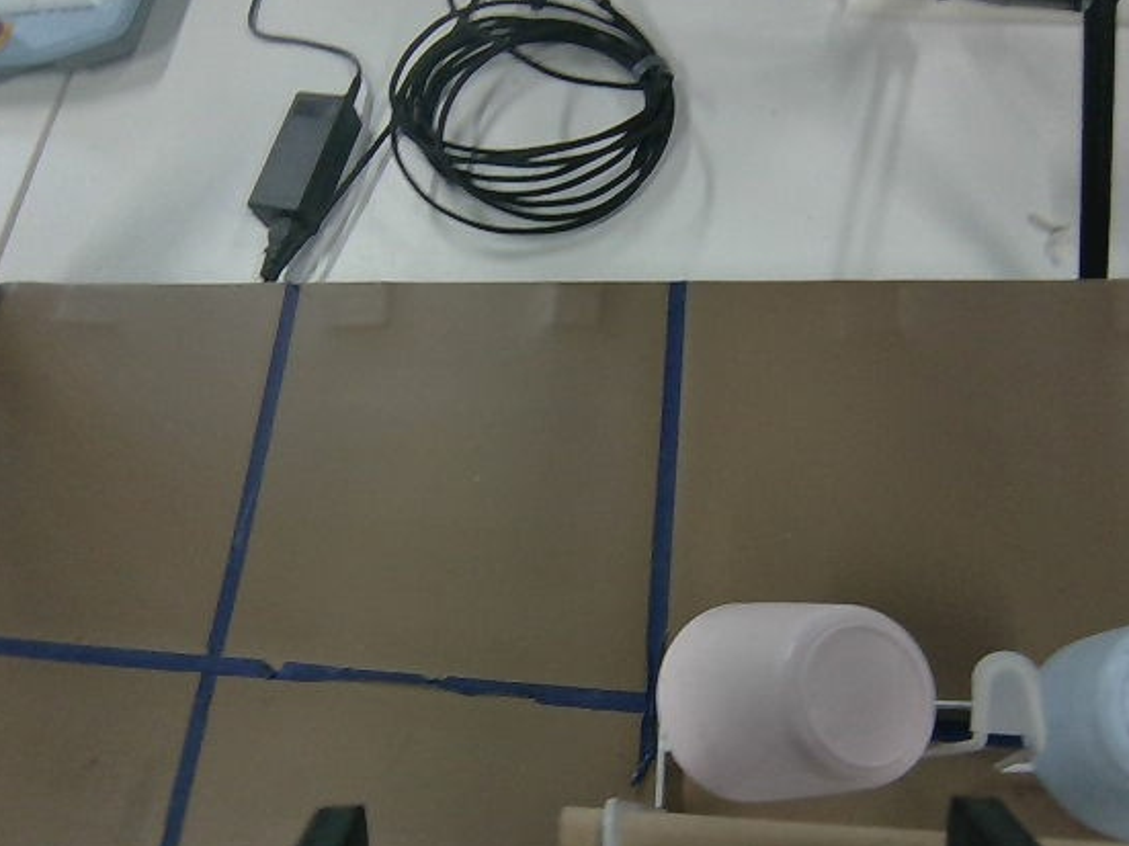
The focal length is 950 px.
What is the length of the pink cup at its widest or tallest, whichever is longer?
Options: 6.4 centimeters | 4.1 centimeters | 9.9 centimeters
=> 9.9 centimeters
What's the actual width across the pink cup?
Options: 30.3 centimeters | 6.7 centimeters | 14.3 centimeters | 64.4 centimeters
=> 6.7 centimeters
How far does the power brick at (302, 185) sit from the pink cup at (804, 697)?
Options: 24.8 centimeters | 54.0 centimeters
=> 54.0 centimeters
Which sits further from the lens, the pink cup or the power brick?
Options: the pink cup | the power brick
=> the power brick
